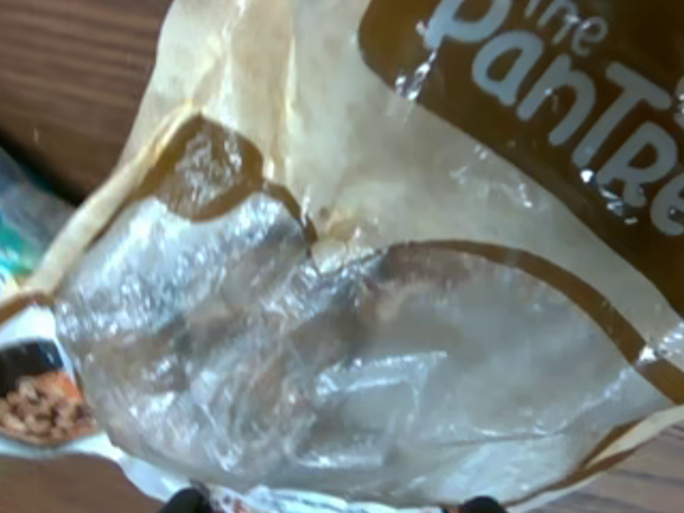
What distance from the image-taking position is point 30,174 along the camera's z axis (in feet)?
0.587

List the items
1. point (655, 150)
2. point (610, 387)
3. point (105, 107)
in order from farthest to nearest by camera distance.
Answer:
point (105, 107), point (610, 387), point (655, 150)

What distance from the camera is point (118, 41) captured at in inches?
6.06

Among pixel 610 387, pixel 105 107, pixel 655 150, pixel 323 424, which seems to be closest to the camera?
pixel 655 150

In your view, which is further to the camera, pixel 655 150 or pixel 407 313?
pixel 407 313

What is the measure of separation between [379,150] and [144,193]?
0.175 ft

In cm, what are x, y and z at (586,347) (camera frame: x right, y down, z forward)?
(4.1, 1.5, 11.5)

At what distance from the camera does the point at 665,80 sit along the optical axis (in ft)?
0.296

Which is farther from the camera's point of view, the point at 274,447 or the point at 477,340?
the point at 274,447

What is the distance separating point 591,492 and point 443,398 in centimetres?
6.8

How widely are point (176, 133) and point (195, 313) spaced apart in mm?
38

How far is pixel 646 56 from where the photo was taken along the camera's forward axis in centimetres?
9.0

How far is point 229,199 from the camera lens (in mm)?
137

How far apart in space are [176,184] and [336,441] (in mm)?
62

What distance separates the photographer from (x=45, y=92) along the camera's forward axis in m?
0.169

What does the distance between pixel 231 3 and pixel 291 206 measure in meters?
0.037

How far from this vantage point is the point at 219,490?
17.3 centimetres

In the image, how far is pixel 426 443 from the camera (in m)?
0.140

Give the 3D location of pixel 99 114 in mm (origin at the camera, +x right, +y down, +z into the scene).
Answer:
(-58, -34, 167)

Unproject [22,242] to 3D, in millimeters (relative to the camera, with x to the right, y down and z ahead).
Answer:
(-76, -3, 166)

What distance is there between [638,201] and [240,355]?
8.6 cm

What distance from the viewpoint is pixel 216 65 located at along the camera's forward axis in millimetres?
126

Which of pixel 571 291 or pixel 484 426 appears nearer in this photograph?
pixel 571 291
